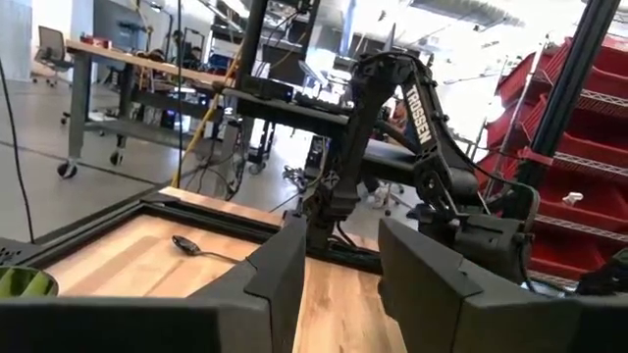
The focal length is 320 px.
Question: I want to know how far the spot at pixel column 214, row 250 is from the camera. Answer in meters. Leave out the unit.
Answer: 0.59

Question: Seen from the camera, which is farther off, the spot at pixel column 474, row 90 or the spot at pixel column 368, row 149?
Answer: spot at pixel column 474, row 90

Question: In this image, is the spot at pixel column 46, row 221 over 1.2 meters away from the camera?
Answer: yes

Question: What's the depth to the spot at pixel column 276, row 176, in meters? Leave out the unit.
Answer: 3.83

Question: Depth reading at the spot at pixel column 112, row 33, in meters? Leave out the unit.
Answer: 3.43

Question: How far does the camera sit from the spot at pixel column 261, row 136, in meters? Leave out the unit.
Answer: 3.55

